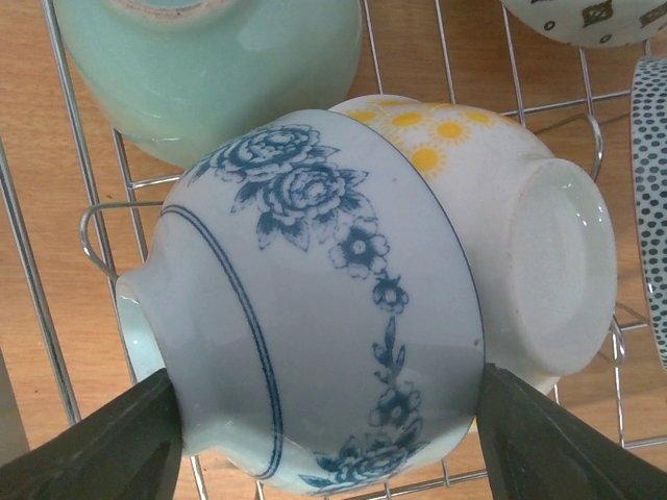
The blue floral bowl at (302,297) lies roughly 3 centimetres from the fingertips.
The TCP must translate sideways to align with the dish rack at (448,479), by 6 centimetres right.
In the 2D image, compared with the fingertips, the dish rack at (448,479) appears lower.
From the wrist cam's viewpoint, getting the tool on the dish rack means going down.
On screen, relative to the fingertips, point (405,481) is lower.
